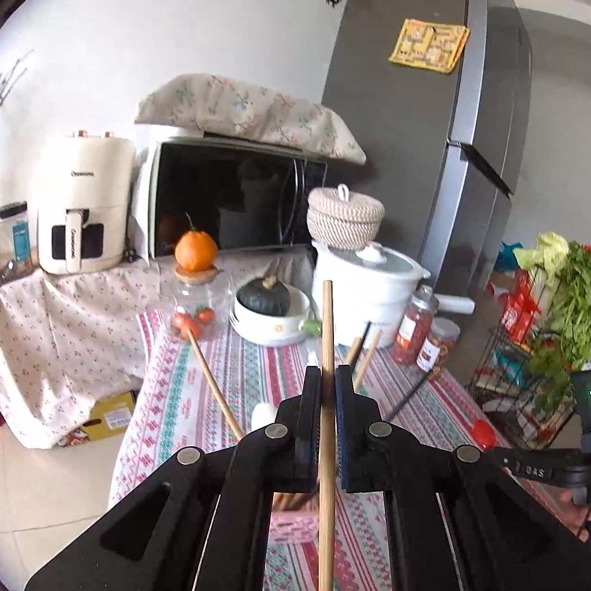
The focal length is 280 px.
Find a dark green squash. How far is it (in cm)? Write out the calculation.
Pixel: (263, 295)
Opposite edges: (237, 292), (290, 297)
Span in the image = √((290 − 237)² + (297 − 292)²) = 53 px
Physical span ≈ 10.5 cm
Depth = focal length × physical span ÷ span in the image = 280 × 10.5 ÷ 53 = 55.5 cm
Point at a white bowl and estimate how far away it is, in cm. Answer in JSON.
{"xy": [268, 326], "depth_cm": 50.8}
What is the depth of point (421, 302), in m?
0.531
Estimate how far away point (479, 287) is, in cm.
132.2
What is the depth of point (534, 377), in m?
0.502
